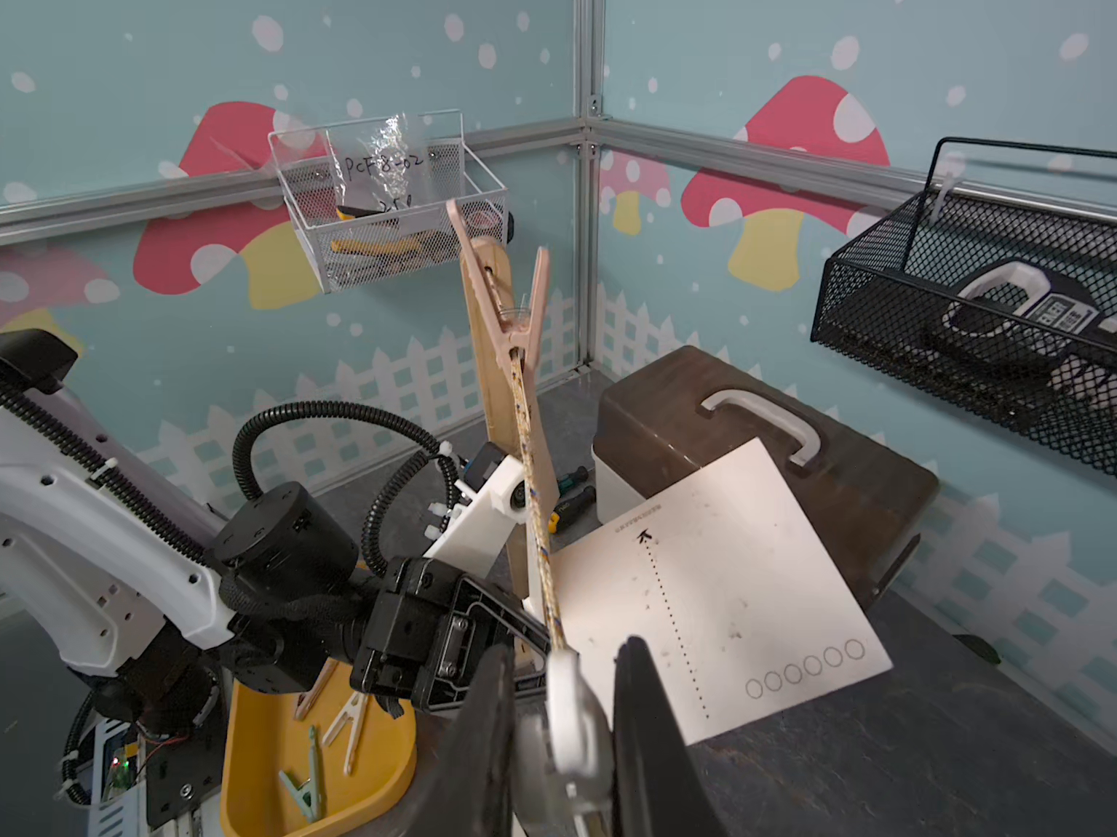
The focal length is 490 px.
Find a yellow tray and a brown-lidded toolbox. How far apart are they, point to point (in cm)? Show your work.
Yellow tray: at (266, 745), depth ≈ 49.2 cm
Brown-lidded toolbox: at (683, 409), depth ≈ 55.5 cm
Gap across the image ≈ 53.9 cm
Depth gap = 55.5 − 49.2 = 6.3 cm
Distance = √(gap across the image² + depth gap²) = √(53.9² + 6.3²) = 54.3 cm
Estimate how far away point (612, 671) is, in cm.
22.6
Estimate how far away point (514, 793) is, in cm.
7.3
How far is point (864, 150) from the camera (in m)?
0.523
